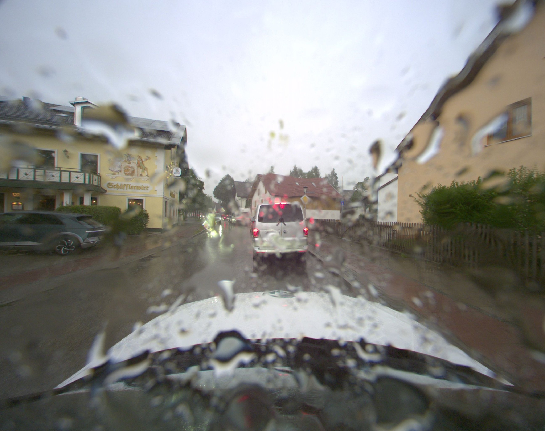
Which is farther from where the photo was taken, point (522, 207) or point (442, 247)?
point (442, 247)

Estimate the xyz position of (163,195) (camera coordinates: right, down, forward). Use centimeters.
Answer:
(-880, -145, 1596)

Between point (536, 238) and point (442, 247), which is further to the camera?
point (442, 247)

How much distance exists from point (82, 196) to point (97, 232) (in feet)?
28.1

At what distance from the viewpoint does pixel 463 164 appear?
814 centimetres

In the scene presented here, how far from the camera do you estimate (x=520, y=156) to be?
21.9 ft

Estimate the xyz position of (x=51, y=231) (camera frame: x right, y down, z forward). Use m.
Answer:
(-8.31, 0.62, 7.54)

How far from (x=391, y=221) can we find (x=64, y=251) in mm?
12243

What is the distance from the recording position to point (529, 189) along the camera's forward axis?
11.9 ft

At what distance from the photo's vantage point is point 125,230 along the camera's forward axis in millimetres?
14922

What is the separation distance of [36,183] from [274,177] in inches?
1270

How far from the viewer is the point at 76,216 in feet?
26.4

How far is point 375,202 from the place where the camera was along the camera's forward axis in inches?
941

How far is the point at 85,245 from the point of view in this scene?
8.03 meters

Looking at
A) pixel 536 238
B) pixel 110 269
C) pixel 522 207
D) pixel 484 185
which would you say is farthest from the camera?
pixel 110 269

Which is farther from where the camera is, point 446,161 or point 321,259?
point 446,161

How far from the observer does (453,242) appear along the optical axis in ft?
16.7

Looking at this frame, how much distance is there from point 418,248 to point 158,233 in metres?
16.1

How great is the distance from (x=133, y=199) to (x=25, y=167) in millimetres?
6132

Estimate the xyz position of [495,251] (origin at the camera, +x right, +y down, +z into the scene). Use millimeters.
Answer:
(4516, 756, 4209)

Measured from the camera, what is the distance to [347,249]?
7870mm

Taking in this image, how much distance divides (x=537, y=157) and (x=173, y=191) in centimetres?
2443

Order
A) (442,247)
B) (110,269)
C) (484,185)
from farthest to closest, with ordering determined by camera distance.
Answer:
1. (110,269)
2. (442,247)
3. (484,185)
